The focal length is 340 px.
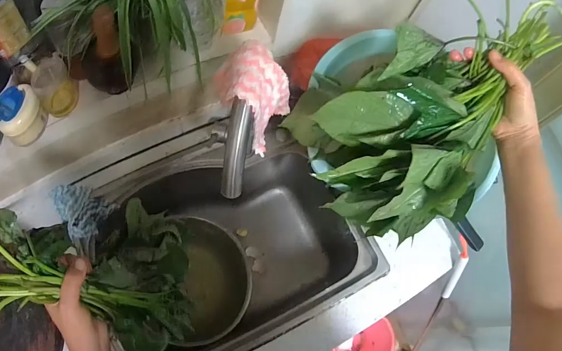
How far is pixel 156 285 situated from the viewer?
38.7 cm

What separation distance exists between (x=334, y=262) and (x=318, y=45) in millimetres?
511

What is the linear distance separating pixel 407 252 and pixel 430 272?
0.070m

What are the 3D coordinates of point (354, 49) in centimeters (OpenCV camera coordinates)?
(11.2, -20.3, 51.3)

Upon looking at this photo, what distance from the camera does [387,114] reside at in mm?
344

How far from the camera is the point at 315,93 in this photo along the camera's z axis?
0.455m

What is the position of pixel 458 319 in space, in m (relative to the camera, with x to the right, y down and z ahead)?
(0.532, 0.438, 0.874)

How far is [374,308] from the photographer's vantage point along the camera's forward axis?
645 millimetres

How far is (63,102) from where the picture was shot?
491 millimetres

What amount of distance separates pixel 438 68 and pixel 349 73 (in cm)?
20.2

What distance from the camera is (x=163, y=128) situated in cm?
67.1

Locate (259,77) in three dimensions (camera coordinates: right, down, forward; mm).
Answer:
(-24, -102, 347)

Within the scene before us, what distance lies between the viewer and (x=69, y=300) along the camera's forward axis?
28.3 cm

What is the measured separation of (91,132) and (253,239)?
18.64 inches

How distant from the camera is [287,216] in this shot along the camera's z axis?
874 millimetres

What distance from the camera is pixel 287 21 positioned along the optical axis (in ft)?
1.849
